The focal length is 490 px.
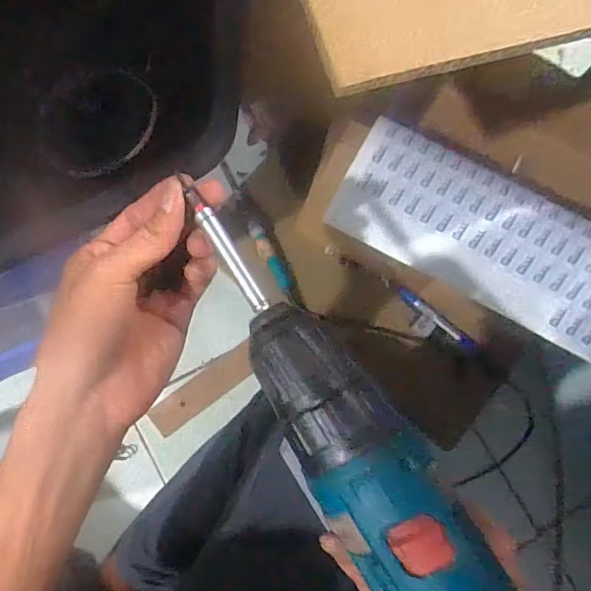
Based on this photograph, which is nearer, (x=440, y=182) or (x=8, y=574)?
(x=8, y=574)

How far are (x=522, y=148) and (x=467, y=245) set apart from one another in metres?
0.21

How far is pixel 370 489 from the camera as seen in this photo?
0.19 meters

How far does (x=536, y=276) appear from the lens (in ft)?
1.50

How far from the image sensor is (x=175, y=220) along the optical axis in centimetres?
24.2

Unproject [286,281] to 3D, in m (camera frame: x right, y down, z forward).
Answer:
(-0.018, -0.013, 0.605)

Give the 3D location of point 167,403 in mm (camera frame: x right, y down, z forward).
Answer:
(-170, 141, 603)

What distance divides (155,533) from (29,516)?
297 mm

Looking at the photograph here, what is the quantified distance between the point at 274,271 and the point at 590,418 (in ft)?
1.35

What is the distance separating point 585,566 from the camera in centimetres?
69.4

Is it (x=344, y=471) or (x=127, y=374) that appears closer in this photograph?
(x=344, y=471)

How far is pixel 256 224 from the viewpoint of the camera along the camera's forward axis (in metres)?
0.60

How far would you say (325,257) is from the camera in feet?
2.06

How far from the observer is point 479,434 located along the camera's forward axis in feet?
2.24

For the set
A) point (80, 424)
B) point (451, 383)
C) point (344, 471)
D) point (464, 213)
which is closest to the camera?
point (344, 471)

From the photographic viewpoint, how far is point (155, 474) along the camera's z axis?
58.3 cm

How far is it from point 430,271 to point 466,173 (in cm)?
8.8

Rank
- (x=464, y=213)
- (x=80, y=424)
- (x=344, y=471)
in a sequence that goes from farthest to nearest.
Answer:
(x=464, y=213) → (x=80, y=424) → (x=344, y=471)

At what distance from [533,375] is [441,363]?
0.12 metres

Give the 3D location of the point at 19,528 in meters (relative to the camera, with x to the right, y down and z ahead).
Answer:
(-0.137, 0.115, 0.205)

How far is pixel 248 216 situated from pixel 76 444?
1.398ft

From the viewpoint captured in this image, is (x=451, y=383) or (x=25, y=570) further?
(x=451, y=383)

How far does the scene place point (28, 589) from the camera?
209 mm
